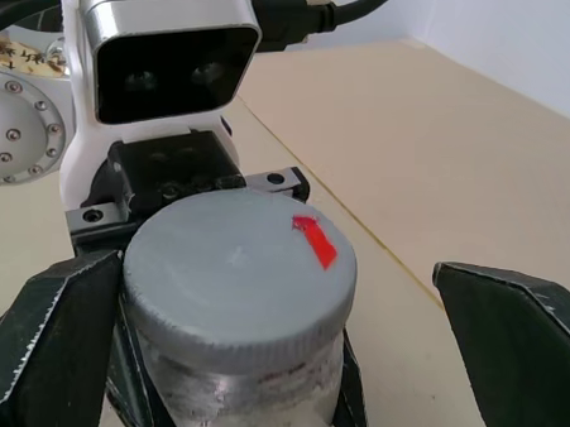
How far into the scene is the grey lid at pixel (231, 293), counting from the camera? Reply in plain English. Relative to the camera, the grey lid at pixel (231, 293) sits at a depth of 9 cm.
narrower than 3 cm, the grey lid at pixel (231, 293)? No.
